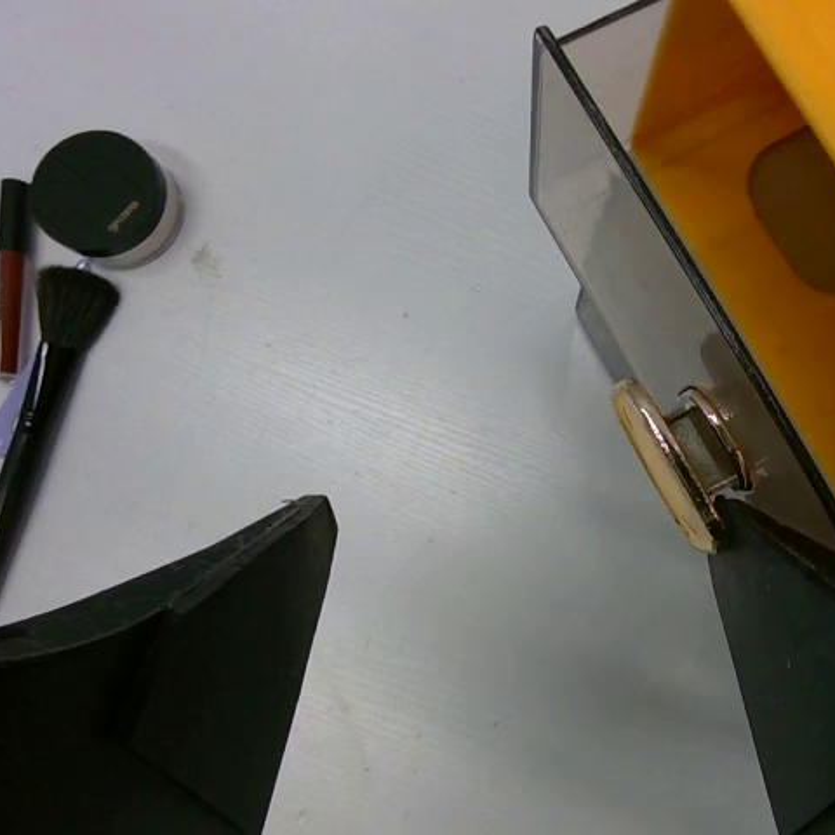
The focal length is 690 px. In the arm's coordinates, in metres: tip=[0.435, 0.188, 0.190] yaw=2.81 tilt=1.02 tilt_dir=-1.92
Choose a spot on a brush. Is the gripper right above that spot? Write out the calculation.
Brush: at (79, 303)
Going straight down, the gripper lands at: (511, 520)
Gap right in the image ≈ -0.211 m
Gap up in the image ≈ 0.105 m
Image right, in the arm's axes = (cos(yaw), sin(yaw)) = (cos(2.81), sin(2.81)) = (-0.946, 0.326)
Image up, in the arm's axes = (-sin(yaw), cos(yaw)) = (-0.326, -0.946)
Move = gap right × image right + gap up × image up = -0.211 × (-0.946, 0.326) + 0.105 × (-0.326, -0.946) = (0.165, -0.168) m
Target = tip + move = (0.435, 0.188) + (0.165, -0.168) = (0.600, 0.020) m
Distance to move = √(0.165² + (-0.168)²) = 0.235 m
Lined up (within 0.02 m)? 0.235 ≥ 0.02, so no
